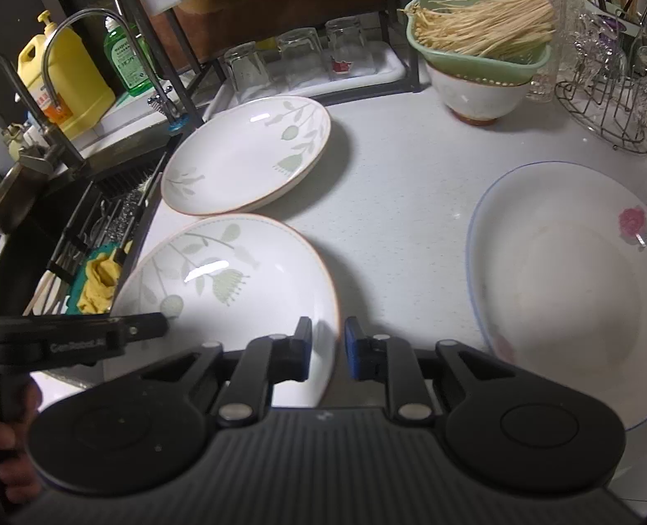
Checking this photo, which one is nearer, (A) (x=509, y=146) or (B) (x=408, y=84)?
(A) (x=509, y=146)

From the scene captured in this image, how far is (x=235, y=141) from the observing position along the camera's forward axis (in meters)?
0.328

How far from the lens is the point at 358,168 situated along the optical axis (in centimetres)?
27.3

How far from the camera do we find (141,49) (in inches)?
12.31

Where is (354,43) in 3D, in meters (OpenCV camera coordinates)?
(0.039, -0.284, 0.321)

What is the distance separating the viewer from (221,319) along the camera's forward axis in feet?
0.715

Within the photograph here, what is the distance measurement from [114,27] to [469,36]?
2.050 feet

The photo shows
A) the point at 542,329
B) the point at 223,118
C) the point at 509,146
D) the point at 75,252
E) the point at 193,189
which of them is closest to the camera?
the point at 542,329

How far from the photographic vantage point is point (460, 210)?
22.4 cm

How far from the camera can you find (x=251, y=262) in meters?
0.225

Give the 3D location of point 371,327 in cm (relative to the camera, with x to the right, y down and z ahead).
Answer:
(3.1, 4.2, 19.4)

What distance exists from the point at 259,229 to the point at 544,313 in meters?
0.207

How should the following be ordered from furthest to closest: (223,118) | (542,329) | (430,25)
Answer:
(223,118), (430,25), (542,329)

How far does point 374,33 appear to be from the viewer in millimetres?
375

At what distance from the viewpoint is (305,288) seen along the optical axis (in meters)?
0.182

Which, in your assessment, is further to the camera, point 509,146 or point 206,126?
point 206,126

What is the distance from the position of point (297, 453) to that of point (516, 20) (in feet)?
1.051

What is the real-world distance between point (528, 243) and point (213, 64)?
45.2 centimetres

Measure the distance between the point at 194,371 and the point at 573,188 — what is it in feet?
0.875

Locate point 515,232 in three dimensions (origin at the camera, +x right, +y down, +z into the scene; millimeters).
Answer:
(136, -20, 186)

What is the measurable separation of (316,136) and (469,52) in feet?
0.571

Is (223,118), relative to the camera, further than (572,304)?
Yes

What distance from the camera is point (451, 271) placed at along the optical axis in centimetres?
20.1
